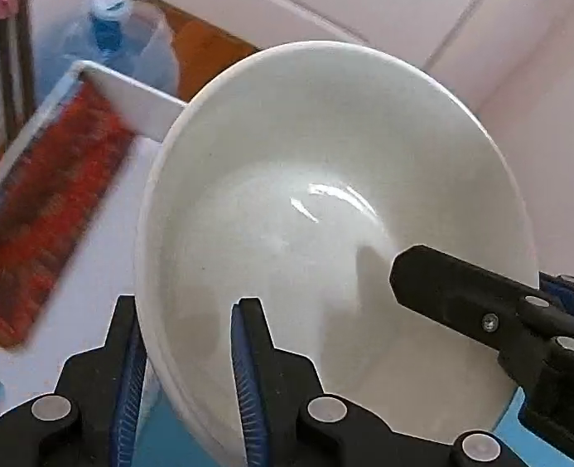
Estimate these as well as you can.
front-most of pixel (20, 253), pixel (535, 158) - Pixel (20, 253)
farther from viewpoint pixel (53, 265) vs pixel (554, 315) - Pixel (53, 265)
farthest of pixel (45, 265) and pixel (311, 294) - Pixel (45, 265)
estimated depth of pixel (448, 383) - 131 millimetres
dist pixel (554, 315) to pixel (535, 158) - 918 millimetres
